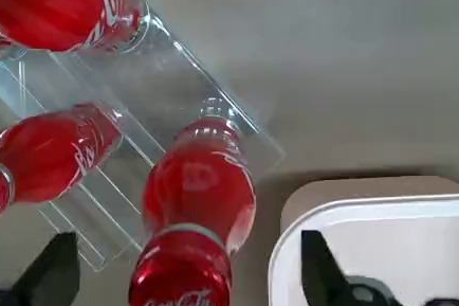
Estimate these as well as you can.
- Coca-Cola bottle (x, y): <193, 229>
